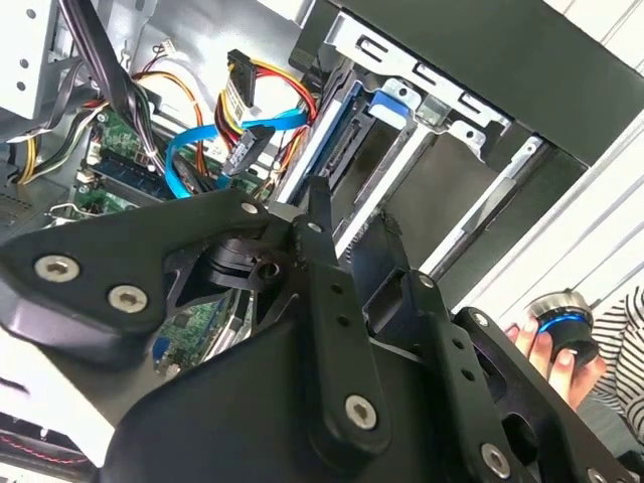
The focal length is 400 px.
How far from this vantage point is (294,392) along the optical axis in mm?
69

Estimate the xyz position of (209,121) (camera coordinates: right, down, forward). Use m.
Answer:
(-0.091, -0.098, 0.331)

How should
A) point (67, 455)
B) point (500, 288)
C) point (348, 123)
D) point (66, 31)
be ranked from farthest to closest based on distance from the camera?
point (500, 288)
point (67, 455)
point (66, 31)
point (348, 123)

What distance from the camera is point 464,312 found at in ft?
0.388

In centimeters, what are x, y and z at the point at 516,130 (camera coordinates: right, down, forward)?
(8.1, -4.5, 16.3)

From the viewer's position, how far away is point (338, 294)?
0.088 metres

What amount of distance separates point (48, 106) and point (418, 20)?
8.76 inches

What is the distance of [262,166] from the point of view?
0.344 metres

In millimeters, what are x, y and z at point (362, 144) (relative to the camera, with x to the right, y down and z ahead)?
(20, -44, 184)

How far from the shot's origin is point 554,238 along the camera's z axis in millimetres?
387

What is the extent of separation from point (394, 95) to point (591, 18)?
23.7cm

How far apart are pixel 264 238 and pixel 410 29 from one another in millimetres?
93

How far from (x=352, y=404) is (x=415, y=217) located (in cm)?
24.1

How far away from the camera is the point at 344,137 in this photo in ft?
0.604

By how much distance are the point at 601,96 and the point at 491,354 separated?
4.57 inches

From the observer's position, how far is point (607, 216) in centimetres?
37.3

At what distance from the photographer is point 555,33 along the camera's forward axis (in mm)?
142

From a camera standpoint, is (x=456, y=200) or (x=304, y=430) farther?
(x=456, y=200)

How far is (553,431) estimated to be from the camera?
0.282 feet

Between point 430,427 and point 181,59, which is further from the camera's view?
point 181,59

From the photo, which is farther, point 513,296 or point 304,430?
point 513,296

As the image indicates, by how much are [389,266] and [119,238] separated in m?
0.078

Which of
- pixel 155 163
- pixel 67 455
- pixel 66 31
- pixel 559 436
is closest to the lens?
pixel 559 436
